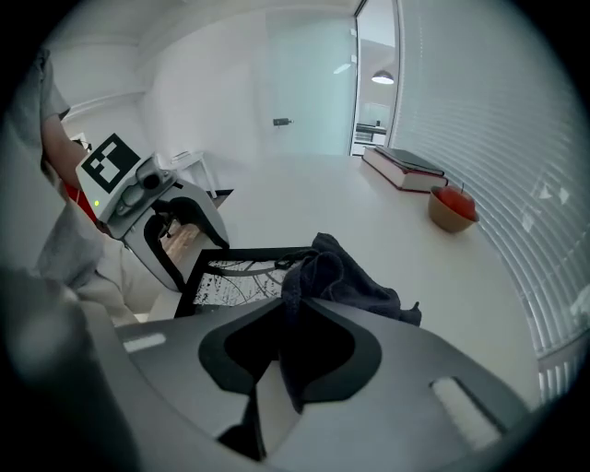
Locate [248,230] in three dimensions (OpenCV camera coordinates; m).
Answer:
(-0.073, -0.001, 0.210)

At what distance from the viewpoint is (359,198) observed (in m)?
0.274

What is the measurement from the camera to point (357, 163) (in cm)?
46.1

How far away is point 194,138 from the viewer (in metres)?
1.519

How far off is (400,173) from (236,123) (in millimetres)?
1937

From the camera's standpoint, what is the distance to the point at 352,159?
0.497 m

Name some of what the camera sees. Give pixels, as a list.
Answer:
- cloth [346,277]

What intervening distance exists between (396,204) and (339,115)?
1.728m

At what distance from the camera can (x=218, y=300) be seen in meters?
0.123

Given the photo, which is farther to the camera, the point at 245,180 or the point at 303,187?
the point at 245,180

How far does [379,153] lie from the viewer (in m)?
0.391

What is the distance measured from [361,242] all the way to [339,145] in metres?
1.852

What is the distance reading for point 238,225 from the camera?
222 mm

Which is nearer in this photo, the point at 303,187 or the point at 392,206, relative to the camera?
the point at 392,206

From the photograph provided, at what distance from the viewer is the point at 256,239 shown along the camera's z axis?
0.197 m

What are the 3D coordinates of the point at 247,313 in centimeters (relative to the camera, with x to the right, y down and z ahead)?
(-2.9, 5.0, 7.4)

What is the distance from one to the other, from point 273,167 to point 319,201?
0.855ft

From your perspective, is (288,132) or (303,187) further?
(288,132)
